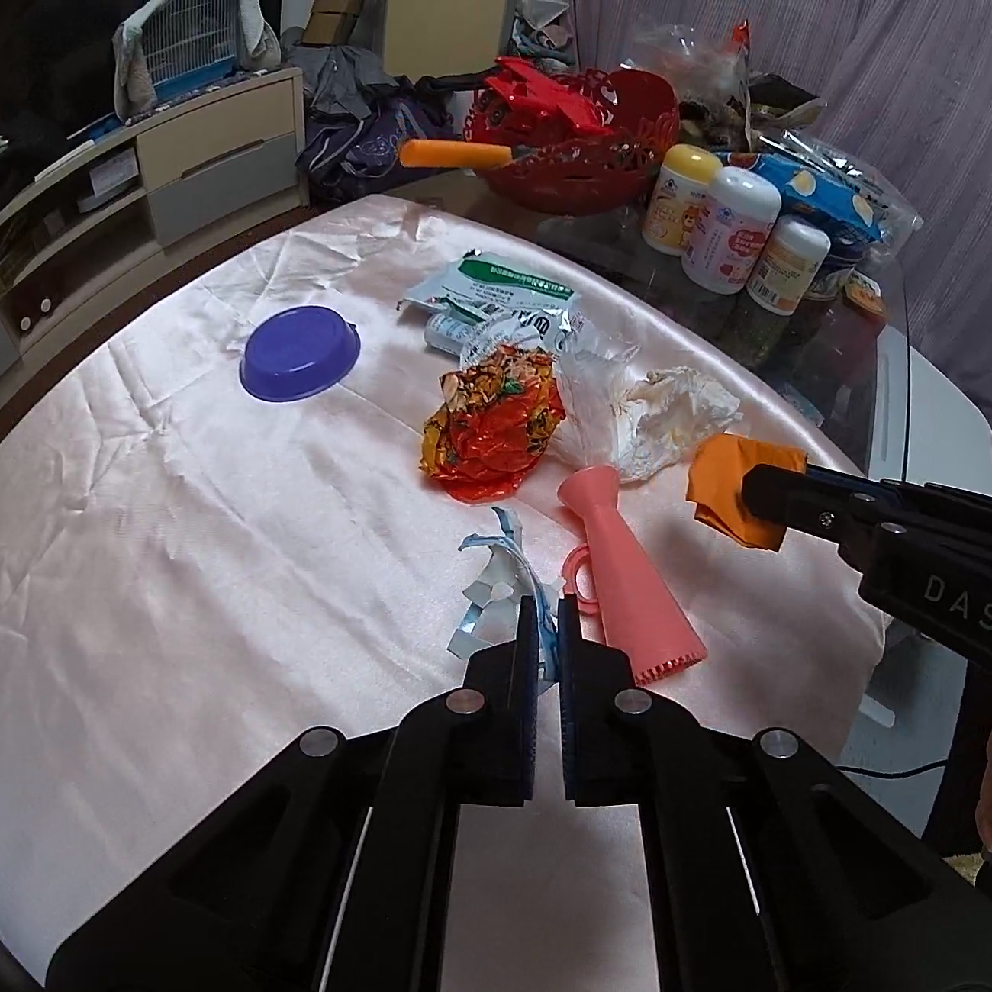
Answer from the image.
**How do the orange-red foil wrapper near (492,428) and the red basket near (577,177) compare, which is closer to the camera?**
The orange-red foil wrapper

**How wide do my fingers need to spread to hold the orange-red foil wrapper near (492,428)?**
5.1 cm

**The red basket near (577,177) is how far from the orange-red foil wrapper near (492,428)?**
27.0 cm

